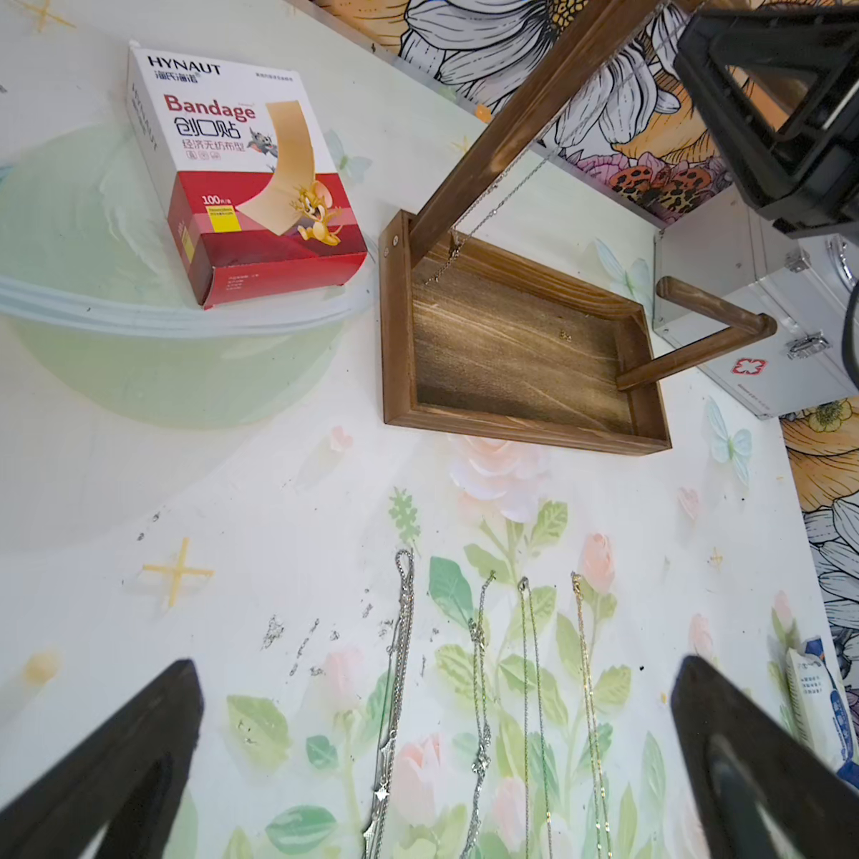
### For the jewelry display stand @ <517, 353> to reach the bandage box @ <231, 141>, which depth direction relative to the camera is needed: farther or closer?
Closer

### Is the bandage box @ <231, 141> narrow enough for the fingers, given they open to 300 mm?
Yes

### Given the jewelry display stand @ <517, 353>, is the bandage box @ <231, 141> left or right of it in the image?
Left

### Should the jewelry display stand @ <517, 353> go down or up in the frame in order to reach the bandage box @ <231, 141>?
Up

